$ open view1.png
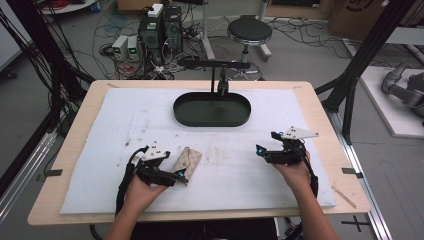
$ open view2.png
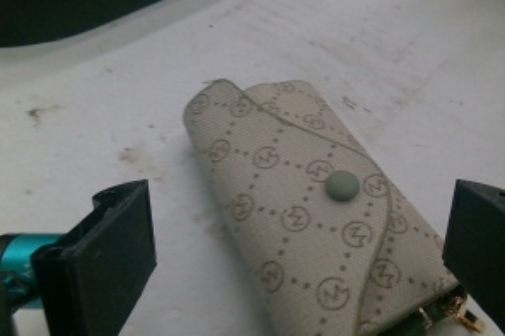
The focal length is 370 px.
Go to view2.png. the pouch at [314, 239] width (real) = 5.2 cm
